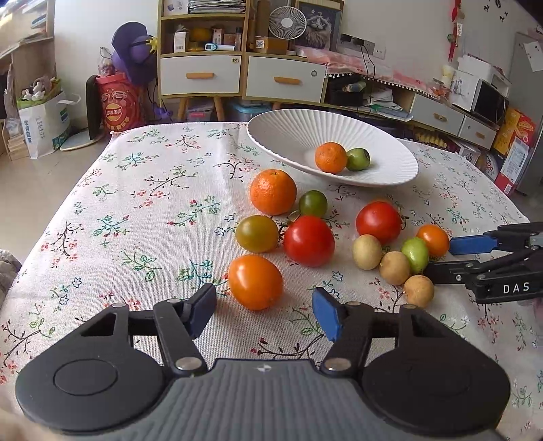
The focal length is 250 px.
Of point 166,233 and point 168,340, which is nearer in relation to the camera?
point 168,340

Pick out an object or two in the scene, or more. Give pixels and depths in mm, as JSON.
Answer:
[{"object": "orange tomato", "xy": [255, 282], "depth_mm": 144}, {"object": "table", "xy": [142, 210], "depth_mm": 215}]

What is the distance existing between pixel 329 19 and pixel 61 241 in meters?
1.470

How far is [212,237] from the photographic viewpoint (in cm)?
19.8

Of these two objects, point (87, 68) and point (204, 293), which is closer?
point (204, 293)

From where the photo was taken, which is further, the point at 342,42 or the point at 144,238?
the point at 342,42

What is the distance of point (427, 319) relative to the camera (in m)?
0.076

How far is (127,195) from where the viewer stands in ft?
0.749

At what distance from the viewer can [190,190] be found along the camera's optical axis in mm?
241

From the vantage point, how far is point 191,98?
104.9cm

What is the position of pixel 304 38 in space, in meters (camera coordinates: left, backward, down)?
(-0.213, -1.019, -1.011)

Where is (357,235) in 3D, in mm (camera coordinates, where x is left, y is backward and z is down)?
(-83, -216, 3)

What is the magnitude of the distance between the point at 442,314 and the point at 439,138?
5.403ft

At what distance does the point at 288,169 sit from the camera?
0.940 ft

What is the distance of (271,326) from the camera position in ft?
0.485

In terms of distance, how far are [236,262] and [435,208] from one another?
264 millimetres

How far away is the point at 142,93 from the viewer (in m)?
1.026

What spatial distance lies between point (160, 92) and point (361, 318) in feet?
3.869
